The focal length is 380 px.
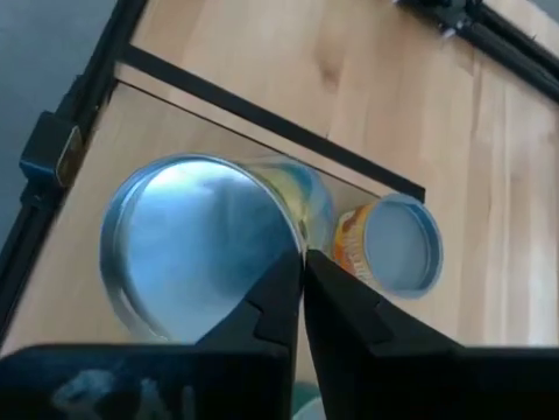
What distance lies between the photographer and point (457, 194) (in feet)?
1.780

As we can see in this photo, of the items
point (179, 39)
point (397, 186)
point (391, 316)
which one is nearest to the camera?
point (391, 316)

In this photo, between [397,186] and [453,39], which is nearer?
[397,186]

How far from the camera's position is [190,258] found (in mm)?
126

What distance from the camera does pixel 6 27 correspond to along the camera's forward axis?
0.965m

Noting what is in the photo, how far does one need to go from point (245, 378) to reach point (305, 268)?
0.069 m

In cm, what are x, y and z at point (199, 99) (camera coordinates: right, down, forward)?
(-8.3, -11.4, 38.8)

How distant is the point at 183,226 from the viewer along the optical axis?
12.4cm

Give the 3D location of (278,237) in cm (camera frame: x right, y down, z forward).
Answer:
(0.0, 0.9, 11.9)

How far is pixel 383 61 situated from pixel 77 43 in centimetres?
93.1

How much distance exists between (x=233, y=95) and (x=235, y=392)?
1.317ft

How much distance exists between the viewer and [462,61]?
614 mm

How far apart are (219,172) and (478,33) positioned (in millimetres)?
664

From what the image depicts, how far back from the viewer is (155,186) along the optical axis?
0.121 meters

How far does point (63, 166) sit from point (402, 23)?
0.509 metres

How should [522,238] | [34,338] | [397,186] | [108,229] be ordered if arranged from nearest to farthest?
[108,229] → [34,338] → [397,186] → [522,238]

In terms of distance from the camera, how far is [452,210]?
0.531 metres

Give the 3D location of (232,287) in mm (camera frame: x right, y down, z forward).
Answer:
(-16, 26, 125)

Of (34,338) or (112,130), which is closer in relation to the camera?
(34,338)

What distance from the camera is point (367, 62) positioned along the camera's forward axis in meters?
0.512

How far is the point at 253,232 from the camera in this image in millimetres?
123
